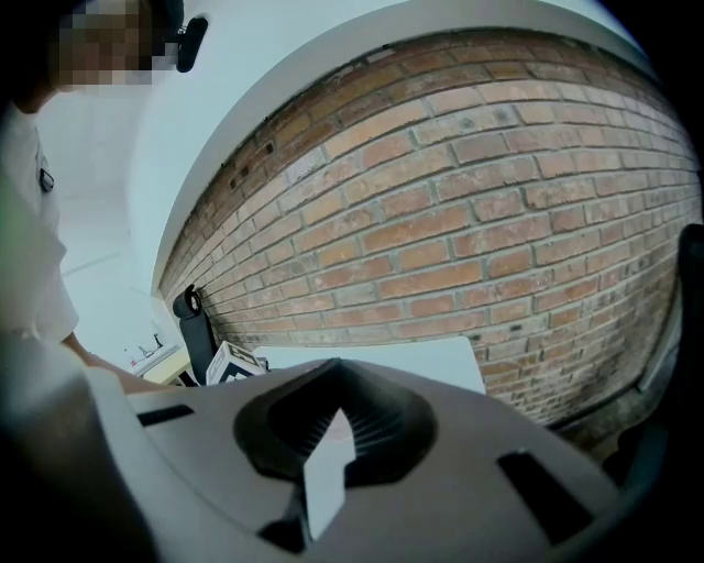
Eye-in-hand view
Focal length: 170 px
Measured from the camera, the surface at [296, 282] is 471 millimeters away.
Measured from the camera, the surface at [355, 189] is 329 millimeters away.
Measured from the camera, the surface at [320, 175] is 343 millimeters away.
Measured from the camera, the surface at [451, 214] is 279 millimeters away.
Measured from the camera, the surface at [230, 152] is 347 millimeters away.
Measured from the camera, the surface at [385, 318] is 405 millimeters away.
